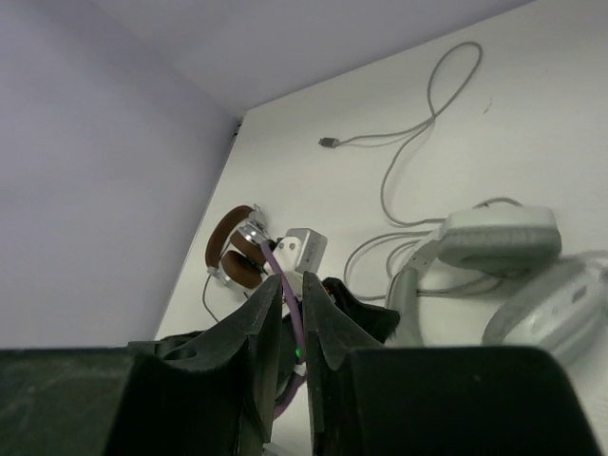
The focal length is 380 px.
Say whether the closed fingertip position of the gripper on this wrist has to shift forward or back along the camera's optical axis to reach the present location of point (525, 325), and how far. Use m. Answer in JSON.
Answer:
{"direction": "forward", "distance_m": 0.147}

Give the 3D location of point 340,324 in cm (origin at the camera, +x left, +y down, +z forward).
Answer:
(-0.8, 2.3, 9.1)

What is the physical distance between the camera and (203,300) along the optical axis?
767 millimetres

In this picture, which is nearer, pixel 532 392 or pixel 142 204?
pixel 532 392

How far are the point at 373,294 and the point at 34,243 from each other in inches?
26.17

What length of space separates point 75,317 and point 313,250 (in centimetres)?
66.7

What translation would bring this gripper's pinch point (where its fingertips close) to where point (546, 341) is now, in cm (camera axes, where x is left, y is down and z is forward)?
(-19.3, 6.7, 14.1)

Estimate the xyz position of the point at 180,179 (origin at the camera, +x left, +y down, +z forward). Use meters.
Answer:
(0.315, -0.131, 0.946)

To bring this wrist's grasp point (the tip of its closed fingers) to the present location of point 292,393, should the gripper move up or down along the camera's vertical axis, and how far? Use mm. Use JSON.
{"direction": "down", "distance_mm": 129}

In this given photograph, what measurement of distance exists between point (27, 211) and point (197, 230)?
1.150ft

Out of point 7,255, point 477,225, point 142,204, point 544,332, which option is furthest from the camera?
point 142,204

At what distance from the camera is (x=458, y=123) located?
1.766ft

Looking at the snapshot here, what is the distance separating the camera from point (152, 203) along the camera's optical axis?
89.4cm

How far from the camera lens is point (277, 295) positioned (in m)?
0.131

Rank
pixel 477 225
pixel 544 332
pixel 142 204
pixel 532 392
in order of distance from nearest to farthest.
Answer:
pixel 532 392 < pixel 544 332 < pixel 477 225 < pixel 142 204

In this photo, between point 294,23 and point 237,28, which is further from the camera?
point 237,28

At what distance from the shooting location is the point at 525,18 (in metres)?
0.536

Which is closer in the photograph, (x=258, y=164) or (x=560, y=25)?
(x=560, y=25)

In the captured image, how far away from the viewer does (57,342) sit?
752 millimetres

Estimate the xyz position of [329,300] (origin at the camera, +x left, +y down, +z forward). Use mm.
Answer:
(-7, 20, 110)

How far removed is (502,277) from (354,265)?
7.97 inches

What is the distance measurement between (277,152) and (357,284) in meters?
0.401

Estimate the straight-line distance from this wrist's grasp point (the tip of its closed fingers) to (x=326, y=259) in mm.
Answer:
450

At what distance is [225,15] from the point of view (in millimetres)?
747

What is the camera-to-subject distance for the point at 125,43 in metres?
0.858

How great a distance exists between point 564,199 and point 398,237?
19.9 centimetres

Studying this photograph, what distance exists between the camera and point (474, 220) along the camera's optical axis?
0.358 meters
